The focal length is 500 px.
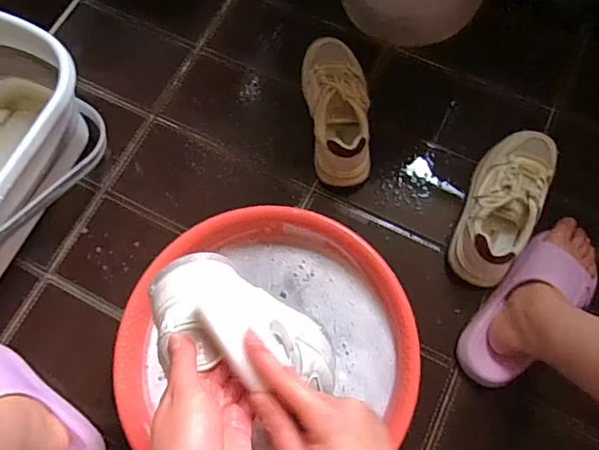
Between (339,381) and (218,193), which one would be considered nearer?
(339,381)

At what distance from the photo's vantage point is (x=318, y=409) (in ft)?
1.187

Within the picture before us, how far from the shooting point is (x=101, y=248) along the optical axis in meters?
0.792

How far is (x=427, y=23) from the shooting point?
805 millimetres

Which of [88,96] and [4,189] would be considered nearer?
[4,189]

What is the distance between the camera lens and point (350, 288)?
67.7cm

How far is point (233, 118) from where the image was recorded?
860 mm

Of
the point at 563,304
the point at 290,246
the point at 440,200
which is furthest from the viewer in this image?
the point at 440,200

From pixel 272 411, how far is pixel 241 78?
25.23 inches

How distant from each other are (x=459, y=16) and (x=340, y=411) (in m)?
0.702

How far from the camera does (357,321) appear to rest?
26.18 inches

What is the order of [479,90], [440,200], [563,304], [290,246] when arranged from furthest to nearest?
[479,90], [440,200], [290,246], [563,304]

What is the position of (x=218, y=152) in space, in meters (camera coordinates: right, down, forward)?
(-0.135, -0.122, 0.836)

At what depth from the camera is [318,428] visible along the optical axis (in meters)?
0.358

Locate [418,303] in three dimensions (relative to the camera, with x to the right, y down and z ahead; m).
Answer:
(0.178, 0.116, 0.761)

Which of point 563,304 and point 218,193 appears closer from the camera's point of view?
point 563,304

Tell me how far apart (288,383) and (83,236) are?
0.552m

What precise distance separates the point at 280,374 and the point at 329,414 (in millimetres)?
43

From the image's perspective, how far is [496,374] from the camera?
687mm

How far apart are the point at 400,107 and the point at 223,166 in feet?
1.146

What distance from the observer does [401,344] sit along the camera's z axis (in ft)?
2.080

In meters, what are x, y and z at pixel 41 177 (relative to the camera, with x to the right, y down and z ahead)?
(-0.362, -0.068, 0.710)

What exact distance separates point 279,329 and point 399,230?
1.261ft
